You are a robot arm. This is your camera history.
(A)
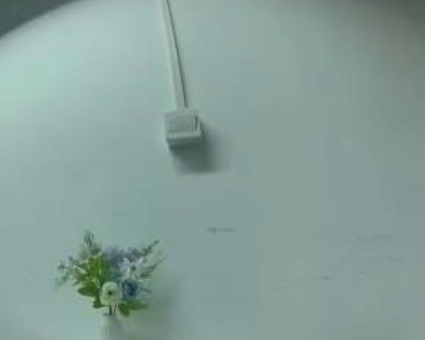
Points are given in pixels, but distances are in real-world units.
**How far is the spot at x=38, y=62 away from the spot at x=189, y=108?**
About 66.1 cm.

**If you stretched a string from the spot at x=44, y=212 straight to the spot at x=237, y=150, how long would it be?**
Close to 57.5 cm.

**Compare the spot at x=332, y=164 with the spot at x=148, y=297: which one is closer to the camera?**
The spot at x=148, y=297 is the nearer one.

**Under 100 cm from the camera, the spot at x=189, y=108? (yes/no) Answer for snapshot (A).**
Yes.

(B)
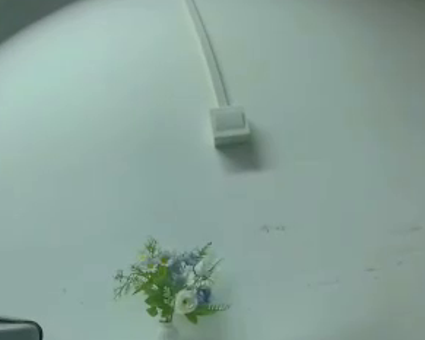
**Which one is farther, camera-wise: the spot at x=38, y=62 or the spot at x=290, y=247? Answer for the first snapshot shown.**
the spot at x=38, y=62

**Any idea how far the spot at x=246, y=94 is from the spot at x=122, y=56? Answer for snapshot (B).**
Close to 41.8 cm.

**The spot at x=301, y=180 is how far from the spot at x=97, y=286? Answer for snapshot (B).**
Just about 61.3 cm.

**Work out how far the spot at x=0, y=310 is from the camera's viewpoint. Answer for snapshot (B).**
About 41.4 cm.

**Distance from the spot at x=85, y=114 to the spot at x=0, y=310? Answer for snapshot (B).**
Best guess: 73.2 cm.

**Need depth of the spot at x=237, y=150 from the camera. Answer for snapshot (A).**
Estimated at 61.0 cm.

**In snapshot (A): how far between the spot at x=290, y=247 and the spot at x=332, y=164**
Best guess: 26.1 cm.

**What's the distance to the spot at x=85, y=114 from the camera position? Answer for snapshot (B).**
The depth is 63.8 cm.

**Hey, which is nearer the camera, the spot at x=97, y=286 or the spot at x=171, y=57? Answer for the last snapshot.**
Should be the spot at x=97, y=286.

